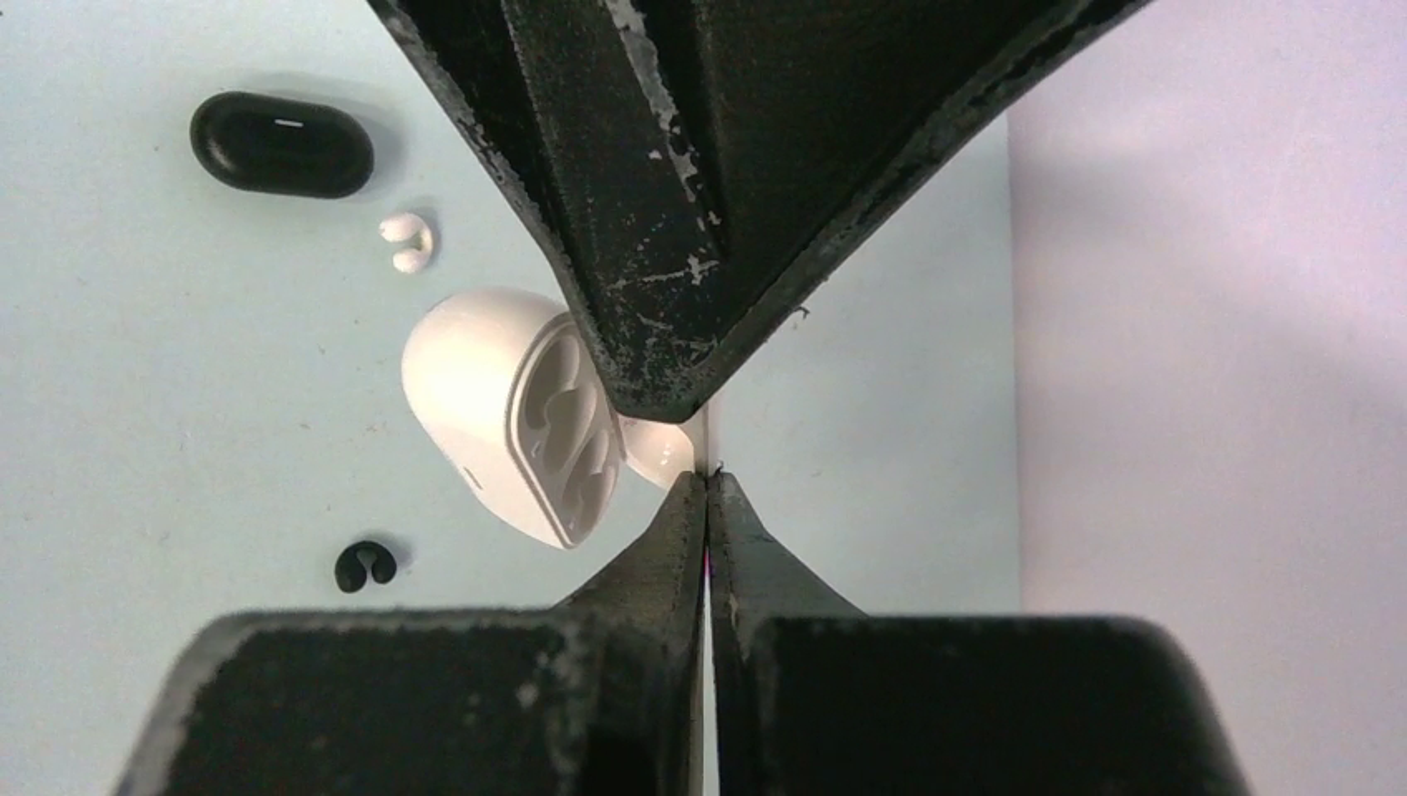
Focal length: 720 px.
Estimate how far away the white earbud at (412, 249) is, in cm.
32.4
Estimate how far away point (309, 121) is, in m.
0.30
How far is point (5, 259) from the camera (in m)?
0.27
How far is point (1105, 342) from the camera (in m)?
0.56
